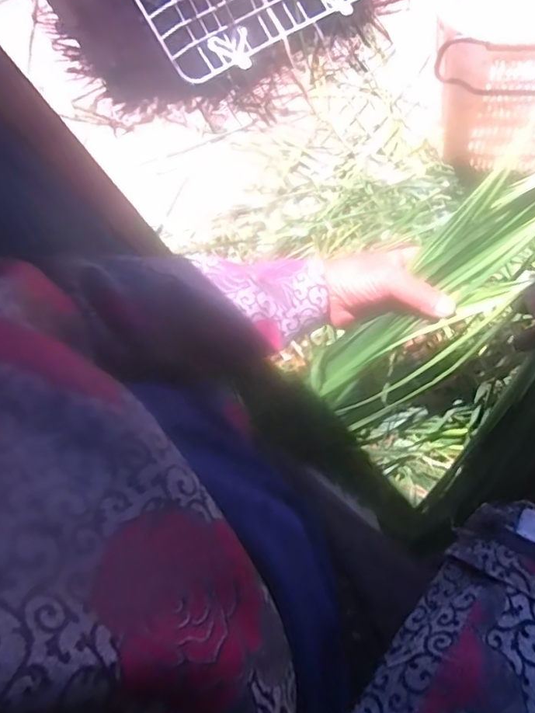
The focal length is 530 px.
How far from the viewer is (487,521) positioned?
1.106 feet

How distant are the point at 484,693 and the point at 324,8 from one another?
41.60 inches

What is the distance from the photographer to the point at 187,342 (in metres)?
0.441

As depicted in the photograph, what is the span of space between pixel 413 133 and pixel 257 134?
0.307 m

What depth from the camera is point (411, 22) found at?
3.394 feet

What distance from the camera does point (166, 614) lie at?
23.2cm

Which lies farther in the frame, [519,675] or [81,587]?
[519,675]

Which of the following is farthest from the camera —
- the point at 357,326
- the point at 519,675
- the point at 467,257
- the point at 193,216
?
the point at 193,216

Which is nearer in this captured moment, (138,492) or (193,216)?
(138,492)

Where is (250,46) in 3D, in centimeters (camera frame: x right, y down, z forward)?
(-2.5, -57.6, 92.8)

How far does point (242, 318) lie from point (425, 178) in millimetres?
598

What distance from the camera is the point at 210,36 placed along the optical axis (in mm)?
908

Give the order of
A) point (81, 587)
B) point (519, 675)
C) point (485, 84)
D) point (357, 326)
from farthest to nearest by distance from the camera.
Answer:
point (485, 84) > point (357, 326) > point (519, 675) > point (81, 587)

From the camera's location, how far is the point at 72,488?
0.769 feet

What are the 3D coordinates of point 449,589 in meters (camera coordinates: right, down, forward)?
(0.119, 0.141, 0.346)

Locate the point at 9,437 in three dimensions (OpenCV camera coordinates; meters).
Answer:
(-0.087, 0.025, 0.227)

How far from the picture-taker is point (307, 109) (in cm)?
101.3

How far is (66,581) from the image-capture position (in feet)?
0.714

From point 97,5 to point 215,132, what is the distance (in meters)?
0.421

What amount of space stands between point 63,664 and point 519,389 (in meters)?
0.334

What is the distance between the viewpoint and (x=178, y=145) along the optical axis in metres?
1.040

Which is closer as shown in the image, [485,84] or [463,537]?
[463,537]

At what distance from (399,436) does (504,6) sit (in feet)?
3.329
